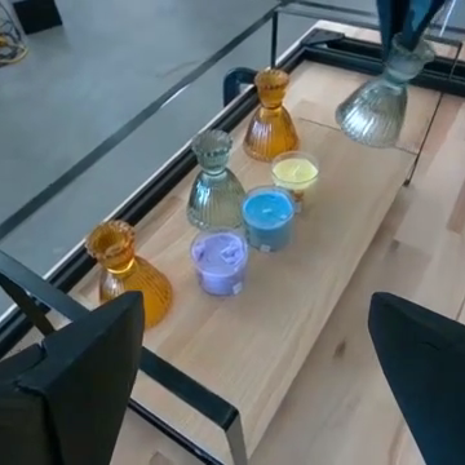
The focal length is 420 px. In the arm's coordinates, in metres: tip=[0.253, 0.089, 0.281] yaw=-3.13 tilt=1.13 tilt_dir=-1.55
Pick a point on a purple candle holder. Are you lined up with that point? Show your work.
Purple candle holder: at (218, 247)
Spot straight below the gripper: below the picture
Error right in the picture ≈ -0.018 m
Error up in the picture ≈ 0.197 m
Picture right, in the arm's axes = (cos(yaw), sin(yaw)) = (cos(-3.13), sin(-3.13)) = (-1.000, -0.012)
Picture up, in the arm's axes = (-sin(yaw), cos(yaw)) = (0.012, -1.000)
Move = error right × picture right + error up × picture up = -0.018 × (-1.000, -0.012) + 0.197 × (0.012, -1.000) = (0.020, -0.197) m
New position = tip + move = (0.253, 0.089) + (0.020, -0.197) = (0.273, -0.108) m
Length of the move = √(0.020² + (-0.197)²) = 0.198 m
Lined up (within 0.02 m)? 0.198 ≥ 0.02, so no
